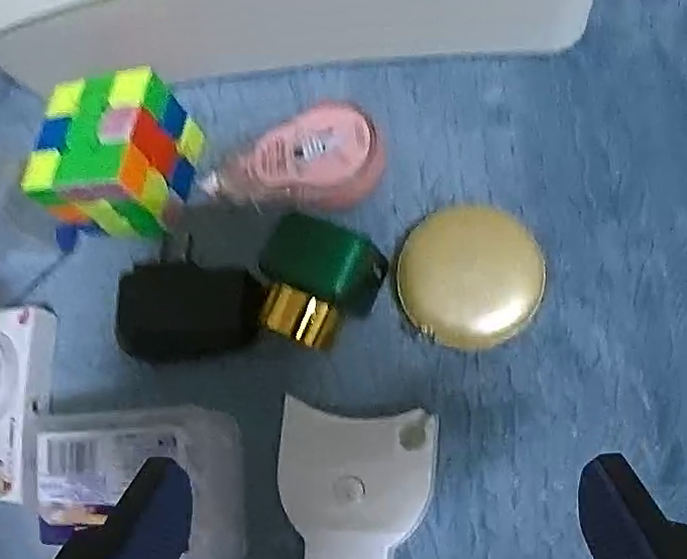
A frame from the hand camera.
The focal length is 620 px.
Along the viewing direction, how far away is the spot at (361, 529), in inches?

7.7

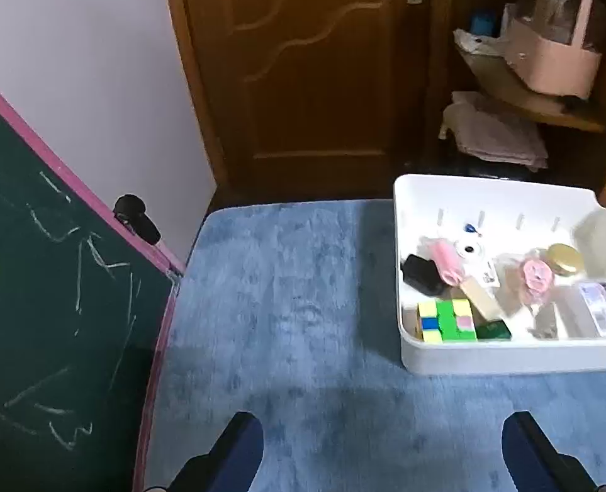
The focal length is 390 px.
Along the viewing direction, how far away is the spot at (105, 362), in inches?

20.0

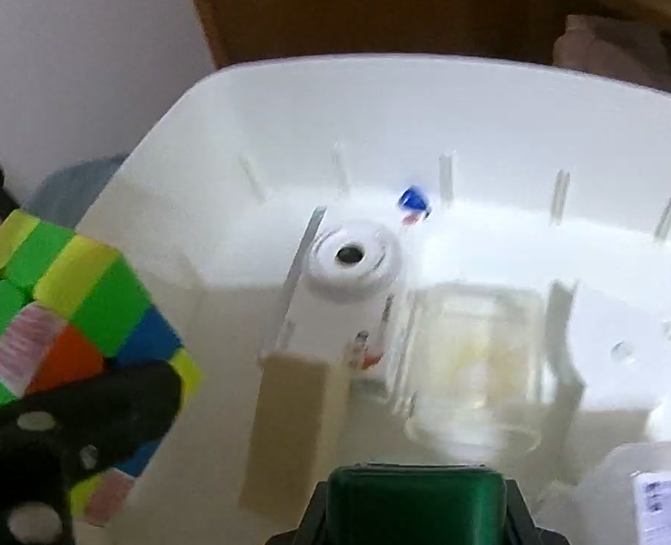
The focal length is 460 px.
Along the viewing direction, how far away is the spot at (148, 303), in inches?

3.9

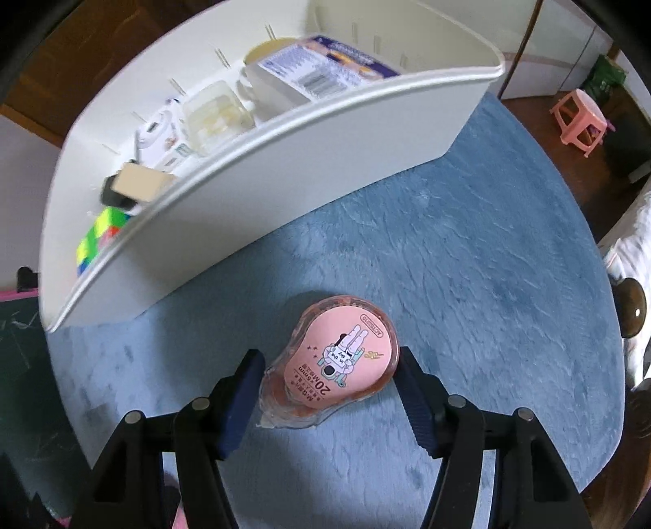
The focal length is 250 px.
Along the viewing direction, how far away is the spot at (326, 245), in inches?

5.7

